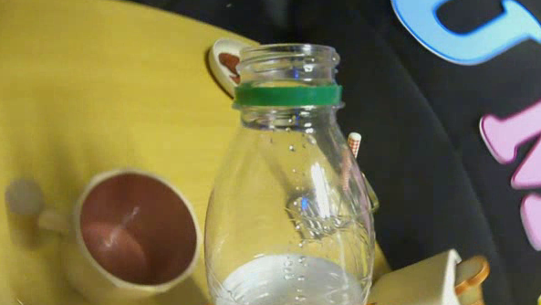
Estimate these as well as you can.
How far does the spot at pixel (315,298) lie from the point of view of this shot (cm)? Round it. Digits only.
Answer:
8
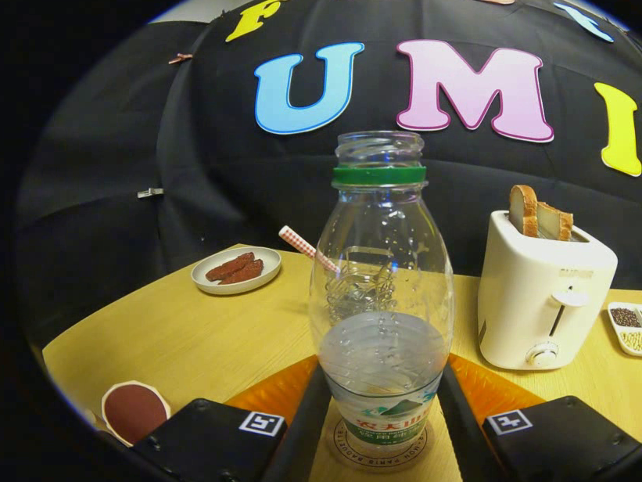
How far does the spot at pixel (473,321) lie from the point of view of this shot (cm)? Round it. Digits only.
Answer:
28
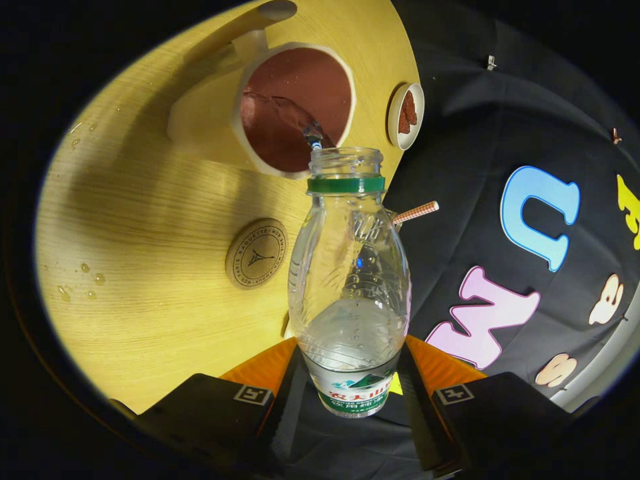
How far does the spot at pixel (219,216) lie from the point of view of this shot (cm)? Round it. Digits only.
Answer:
17
